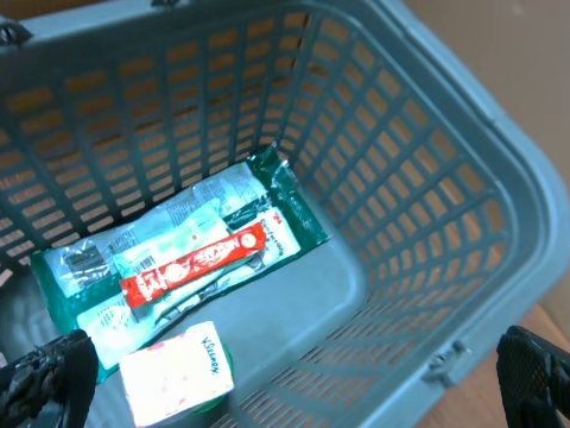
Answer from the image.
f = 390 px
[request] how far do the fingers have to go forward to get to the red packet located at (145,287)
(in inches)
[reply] Around 9.1 in forward.
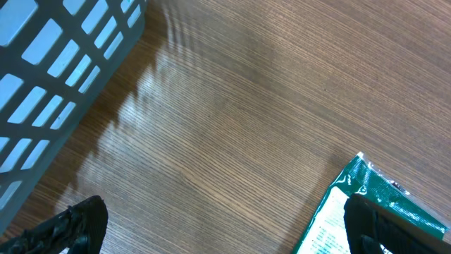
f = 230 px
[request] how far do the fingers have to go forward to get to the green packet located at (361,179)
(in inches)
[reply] Around 5.0 in forward.
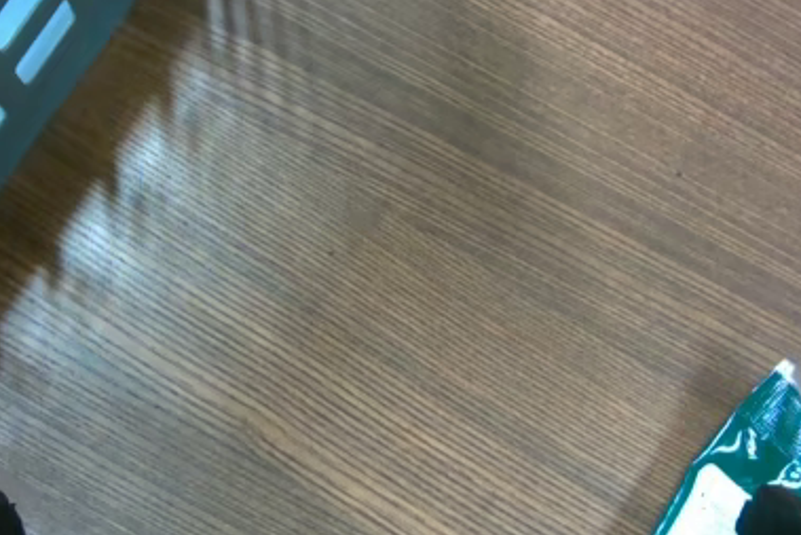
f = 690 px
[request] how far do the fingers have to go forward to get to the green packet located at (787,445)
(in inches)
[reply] Around 5.0 in forward.
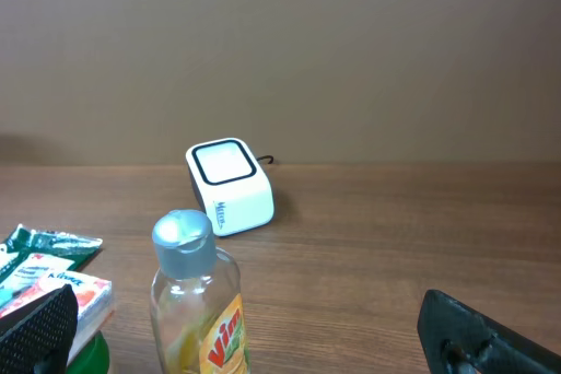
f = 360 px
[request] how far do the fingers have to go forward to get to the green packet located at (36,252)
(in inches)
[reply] Around 11.2 in forward.
